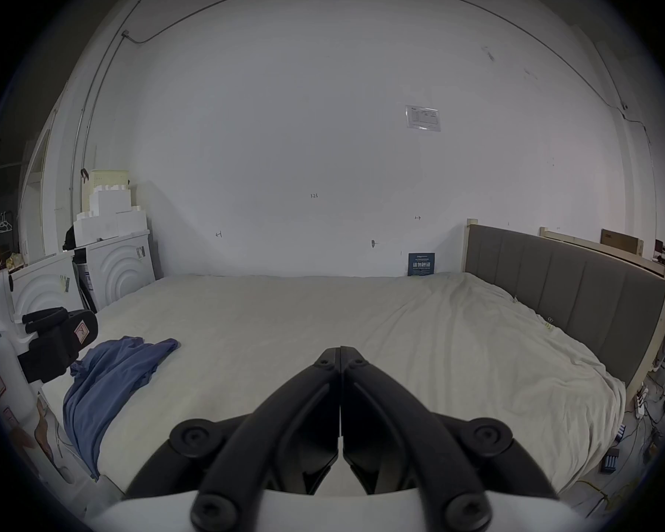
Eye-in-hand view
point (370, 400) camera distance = 6.7 cm
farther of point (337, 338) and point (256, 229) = point (256, 229)
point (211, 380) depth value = 40.7 cm
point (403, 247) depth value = 121.8 cm
